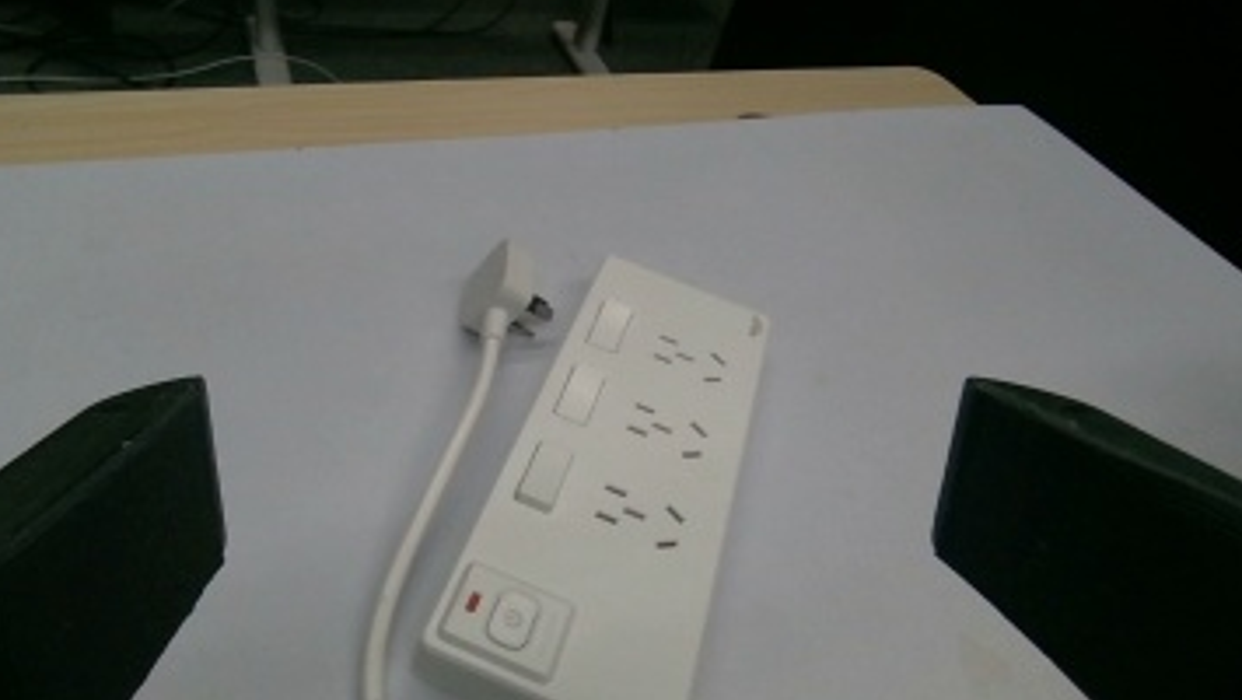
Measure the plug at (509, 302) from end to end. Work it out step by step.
True size ~ 3.9 cm
Edge pixels: (475, 269), (535, 328)
Size in the image = sqrt((535 - 475)**2 + (328 - 269)**2) = 84 px
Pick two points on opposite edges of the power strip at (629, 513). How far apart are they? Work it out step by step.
True size ~ 8.3 cm
Edge pixels: (510, 464), (720, 551)
Size in the image = sqrt((720 - 510)**2 + (551 - 464)**2) = 227 px
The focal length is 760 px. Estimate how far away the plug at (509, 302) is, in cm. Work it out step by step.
Depth = focal length * true size / size in the image = 760 * 3.9 / 84 = 35.3 cm
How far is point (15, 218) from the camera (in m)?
0.342
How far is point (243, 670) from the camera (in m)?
0.243
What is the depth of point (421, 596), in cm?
27.0
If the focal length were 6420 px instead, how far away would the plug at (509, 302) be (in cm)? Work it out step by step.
Depth = focal length * true size / size in the image = 6420 * 3.9 / 84 = 298.1 cm
